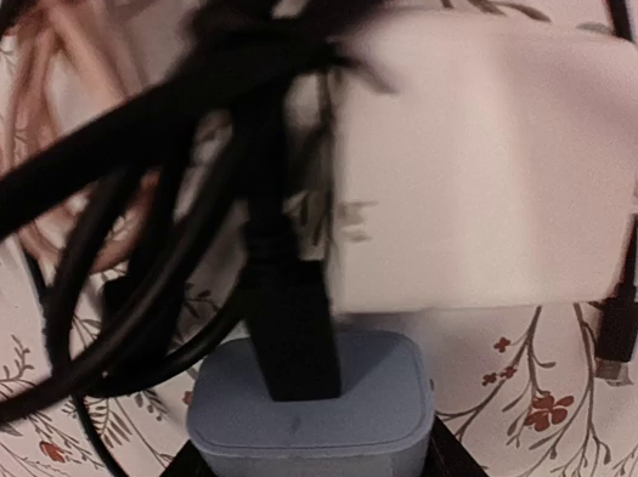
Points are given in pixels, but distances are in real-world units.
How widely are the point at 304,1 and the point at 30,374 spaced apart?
124 mm

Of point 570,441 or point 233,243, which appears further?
point 570,441

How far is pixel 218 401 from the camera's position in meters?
0.074

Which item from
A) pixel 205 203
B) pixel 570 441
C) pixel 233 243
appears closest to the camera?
pixel 205 203

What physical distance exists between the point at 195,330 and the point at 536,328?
0.256 ft

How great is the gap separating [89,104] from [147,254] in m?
0.032

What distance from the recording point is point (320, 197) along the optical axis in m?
0.073

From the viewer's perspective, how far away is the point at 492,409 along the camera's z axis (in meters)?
0.097

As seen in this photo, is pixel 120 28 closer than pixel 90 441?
Yes

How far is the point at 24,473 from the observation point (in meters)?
0.128

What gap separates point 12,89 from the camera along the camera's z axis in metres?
0.068

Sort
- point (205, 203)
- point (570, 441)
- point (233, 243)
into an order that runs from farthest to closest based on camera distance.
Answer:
point (570, 441), point (233, 243), point (205, 203)

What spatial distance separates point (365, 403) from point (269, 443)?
0.062 feet

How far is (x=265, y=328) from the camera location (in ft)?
0.212

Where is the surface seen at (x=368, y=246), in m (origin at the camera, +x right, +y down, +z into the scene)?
(0.008, 0.001, 0.065)

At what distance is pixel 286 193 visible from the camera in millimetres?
62

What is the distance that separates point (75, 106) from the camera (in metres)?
0.069

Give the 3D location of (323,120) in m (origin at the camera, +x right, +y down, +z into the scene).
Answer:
(0.001, -0.020, 0.067)

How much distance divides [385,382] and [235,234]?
0.132 feet

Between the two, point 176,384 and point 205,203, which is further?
point 176,384

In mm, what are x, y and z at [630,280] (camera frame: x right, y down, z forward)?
(75, 11, 80)

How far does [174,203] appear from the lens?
2.74 inches

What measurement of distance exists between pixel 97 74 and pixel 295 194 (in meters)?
0.045
